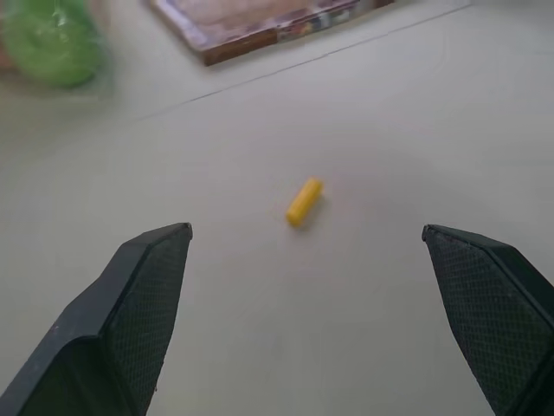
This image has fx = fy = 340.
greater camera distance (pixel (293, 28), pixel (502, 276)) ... pixel (293, 28)
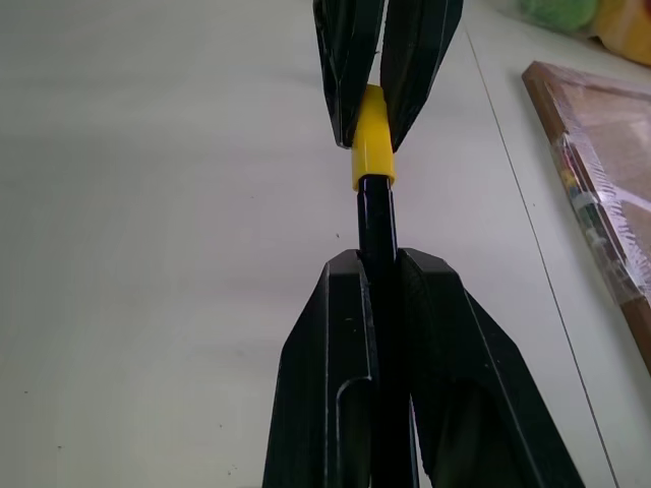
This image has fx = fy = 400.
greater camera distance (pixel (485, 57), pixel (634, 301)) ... pixel (485, 57)
